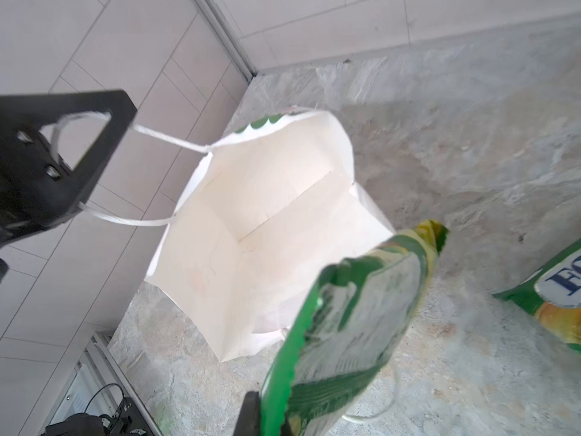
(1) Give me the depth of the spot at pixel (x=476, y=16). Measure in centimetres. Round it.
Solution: 47 cm
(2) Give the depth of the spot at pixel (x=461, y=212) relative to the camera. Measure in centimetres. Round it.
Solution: 36 cm
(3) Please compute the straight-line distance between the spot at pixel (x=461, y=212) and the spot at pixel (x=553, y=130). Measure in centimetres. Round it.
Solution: 12 cm
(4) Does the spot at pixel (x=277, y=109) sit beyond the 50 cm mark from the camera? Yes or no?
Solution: Yes
